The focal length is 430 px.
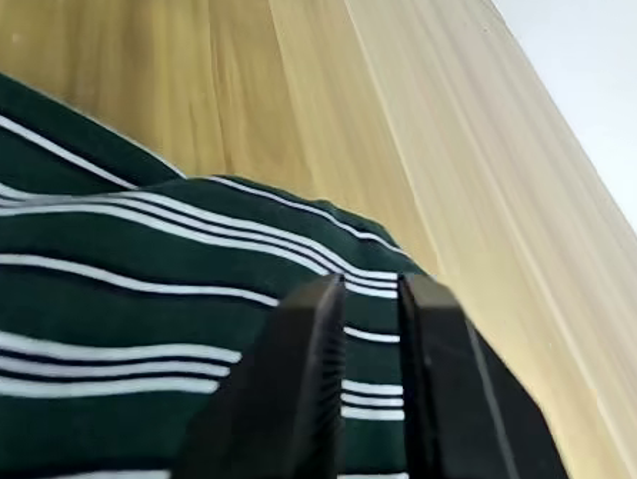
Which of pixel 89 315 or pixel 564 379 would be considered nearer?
pixel 89 315

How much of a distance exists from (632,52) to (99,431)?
2.190ft

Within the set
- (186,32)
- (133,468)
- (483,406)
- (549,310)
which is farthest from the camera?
(549,310)

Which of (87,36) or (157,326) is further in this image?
(87,36)

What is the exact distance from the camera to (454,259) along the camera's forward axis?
0.896 feet

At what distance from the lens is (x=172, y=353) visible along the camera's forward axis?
0.408 ft

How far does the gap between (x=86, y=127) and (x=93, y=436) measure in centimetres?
10.2

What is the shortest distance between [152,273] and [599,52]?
64.0cm

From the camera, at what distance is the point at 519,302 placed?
0.298m

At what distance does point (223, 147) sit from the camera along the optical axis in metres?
0.195

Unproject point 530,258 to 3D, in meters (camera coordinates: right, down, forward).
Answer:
(0.170, 0.015, 0.344)

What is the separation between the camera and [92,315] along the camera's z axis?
0.377 feet

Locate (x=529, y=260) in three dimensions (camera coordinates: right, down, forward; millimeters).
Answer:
(167, 17, 339)

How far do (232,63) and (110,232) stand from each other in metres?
0.135

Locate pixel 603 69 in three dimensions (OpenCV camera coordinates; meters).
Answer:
(0.365, -0.218, 0.554)

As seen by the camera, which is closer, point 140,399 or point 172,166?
point 140,399

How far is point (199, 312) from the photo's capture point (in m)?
0.134

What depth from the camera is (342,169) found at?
0.245m

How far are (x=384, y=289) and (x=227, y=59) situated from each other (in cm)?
14.3

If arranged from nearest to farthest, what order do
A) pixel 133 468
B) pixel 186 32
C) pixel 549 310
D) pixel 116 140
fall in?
pixel 133 468, pixel 116 140, pixel 186 32, pixel 549 310

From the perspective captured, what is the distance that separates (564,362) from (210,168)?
0.870ft

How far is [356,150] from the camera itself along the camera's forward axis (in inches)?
10.45

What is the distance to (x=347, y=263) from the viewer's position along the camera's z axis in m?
0.193
